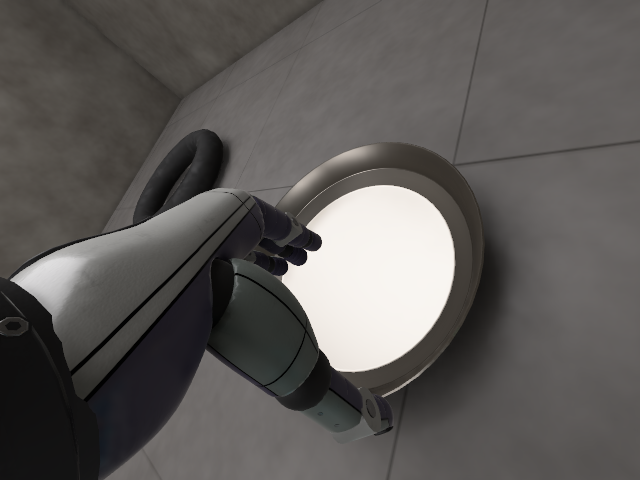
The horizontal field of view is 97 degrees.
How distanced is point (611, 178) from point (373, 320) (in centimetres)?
34.8

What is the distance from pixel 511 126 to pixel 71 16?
2.547 meters

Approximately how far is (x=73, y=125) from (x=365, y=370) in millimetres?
2293

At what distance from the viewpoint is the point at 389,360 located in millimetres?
396

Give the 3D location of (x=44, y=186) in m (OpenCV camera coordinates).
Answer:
(-1.644, -0.319, 1.678)

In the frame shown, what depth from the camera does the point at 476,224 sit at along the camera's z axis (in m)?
0.351

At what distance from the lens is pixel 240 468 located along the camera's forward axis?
0.471 metres

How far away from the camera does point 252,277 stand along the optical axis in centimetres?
8.3

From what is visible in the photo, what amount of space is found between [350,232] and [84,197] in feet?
6.712

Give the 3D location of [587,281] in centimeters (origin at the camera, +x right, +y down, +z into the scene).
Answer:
(29.6, 4.6, 31.2)

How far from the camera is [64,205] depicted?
1.748 m

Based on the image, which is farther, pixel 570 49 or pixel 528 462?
pixel 570 49

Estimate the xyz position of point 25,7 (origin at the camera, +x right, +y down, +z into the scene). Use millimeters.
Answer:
(-1667, -1316, 1593)

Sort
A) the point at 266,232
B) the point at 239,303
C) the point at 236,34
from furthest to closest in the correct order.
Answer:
1. the point at 236,34
2. the point at 266,232
3. the point at 239,303

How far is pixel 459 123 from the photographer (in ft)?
1.672

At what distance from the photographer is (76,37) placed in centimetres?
175.8

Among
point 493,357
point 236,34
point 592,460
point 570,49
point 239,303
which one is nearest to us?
point 239,303

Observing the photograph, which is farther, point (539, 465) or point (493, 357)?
point (493, 357)

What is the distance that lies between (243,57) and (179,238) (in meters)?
1.949

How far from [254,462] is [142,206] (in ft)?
3.723

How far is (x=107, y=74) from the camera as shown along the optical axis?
1881 mm

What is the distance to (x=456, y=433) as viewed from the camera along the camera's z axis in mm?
322
